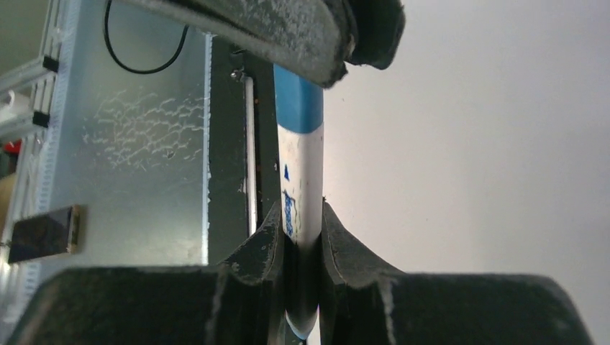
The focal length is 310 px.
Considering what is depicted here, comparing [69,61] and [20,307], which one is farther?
[69,61]

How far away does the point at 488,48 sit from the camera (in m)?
0.315

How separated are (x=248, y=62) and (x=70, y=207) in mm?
364

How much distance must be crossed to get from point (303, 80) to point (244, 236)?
1.042ft

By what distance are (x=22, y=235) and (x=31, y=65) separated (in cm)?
34.8

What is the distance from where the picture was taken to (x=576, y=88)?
0.278 meters

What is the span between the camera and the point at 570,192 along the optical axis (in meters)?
0.261

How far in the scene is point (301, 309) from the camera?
106 millimetres

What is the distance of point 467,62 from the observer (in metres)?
0.320

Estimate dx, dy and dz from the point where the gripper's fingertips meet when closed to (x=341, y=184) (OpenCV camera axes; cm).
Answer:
(3.9, -0.4, 19.1)

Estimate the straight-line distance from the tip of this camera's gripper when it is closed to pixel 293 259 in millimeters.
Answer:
51

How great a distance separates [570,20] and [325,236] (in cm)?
35.2

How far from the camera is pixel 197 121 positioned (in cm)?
44.0

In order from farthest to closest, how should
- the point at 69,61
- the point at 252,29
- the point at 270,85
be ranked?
the point at 69,61 > the point at 270,85 > the point at 252,29

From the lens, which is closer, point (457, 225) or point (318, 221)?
point (318, 221)

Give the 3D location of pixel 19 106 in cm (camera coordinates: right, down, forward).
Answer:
(-58.6, -13.4, 62.5)

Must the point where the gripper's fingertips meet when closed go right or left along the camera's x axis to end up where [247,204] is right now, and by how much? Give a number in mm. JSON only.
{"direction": "left", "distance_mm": 72}

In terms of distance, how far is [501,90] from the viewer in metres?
0.301

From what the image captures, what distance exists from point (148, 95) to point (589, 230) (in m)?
0.571

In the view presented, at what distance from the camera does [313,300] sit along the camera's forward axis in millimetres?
107

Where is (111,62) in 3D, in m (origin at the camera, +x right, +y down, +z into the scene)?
(-0.356, -0.201, 0.558)

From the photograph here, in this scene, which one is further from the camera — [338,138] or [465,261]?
[338,138]

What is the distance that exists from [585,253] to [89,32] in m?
0.830

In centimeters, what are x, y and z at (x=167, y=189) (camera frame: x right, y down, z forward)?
(-19.5, 2.3, 43.1)

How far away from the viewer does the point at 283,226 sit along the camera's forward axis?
10.3 centimetres

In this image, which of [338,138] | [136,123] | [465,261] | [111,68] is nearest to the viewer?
[465,261]

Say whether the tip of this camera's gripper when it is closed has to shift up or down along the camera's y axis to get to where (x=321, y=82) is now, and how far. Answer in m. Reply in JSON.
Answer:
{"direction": "up", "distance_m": 0.034}
